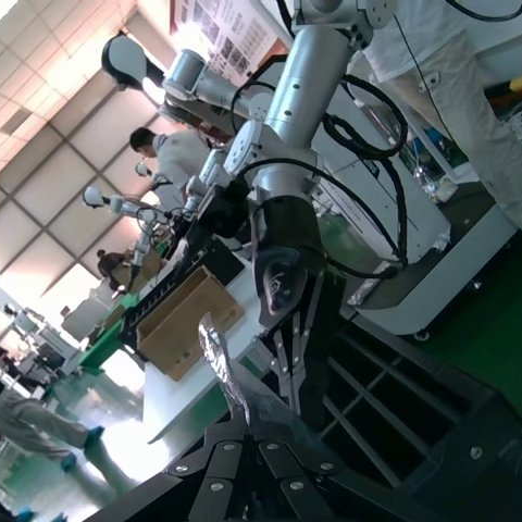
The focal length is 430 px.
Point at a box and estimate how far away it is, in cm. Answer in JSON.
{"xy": [166, 334], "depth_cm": 125.5}
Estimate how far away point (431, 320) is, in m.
1.54
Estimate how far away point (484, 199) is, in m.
1.63
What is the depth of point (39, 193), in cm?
668.3
